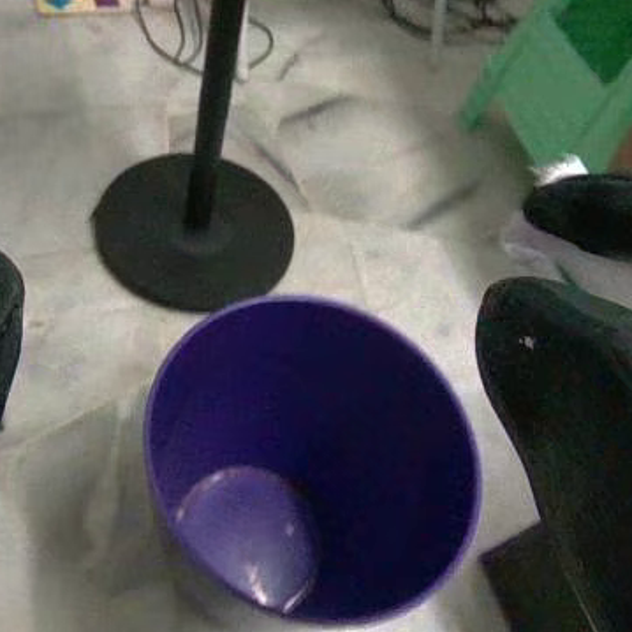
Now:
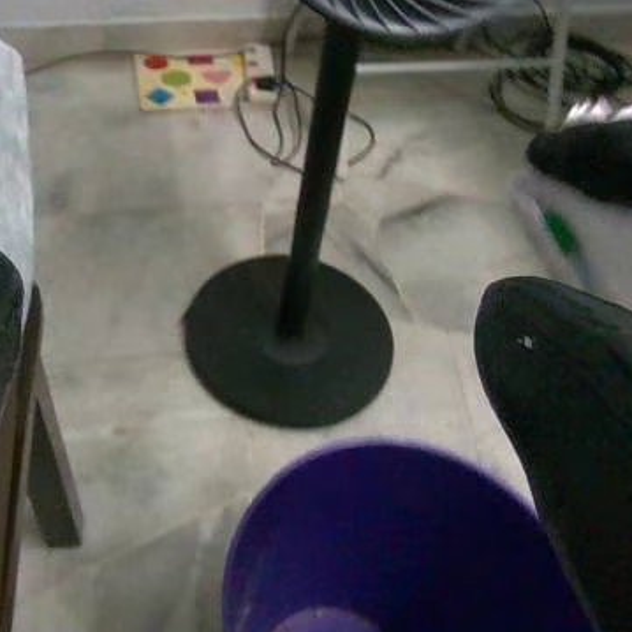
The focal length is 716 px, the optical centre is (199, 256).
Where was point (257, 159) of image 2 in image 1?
[159, 61]
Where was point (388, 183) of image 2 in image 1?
[286, 85]
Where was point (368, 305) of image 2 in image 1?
[271, 198]
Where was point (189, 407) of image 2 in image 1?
[101, 299]
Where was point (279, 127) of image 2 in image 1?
[180, 29]
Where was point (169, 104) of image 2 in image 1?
[68, 8]
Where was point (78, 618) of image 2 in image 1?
[4, 495]
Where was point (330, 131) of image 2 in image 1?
[231, 14]
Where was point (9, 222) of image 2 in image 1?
out of view
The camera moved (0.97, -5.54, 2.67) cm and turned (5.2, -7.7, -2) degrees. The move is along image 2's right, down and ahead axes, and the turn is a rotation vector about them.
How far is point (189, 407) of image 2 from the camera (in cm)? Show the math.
Match in image 1: (101, 299)
Lens distortion: small
Corrected for the turn = (101, 299) rotated by (-5.2, 7.7, 2) degrees = (195, 362)
Disparity in y = 362 - 407 = -45 px
Pixels from centre = 362 - 256 = 106 px
Depth = (focal length * move down - pixels from centre * move ahead) / disparity = (716 * (-5.54) - 106 * 2.67) / (-45) = (-3966.64 - 283.02) / (-45) = -4249.66 / (-45) = 94.4 cm
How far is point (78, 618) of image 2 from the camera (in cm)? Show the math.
Match in image 1: (4, 495)
Lens distortion: small
Corrected for the turn = (4, 495) rotated by (-5.2, 7.7, 2) degrees = (90, 556)
Disparity in y = 556 - 618 = -62 px
Pixels from centre = 556 - 256 = 300 px
Depth = (focal length * move down - pixels from centre * move ahead) / disparity = (716 * (-5.54) - 300 * 2.67) / (-62) = (-3966.64 - 801) / (-62) = -4767.64 / (-62) = 76.9 cm
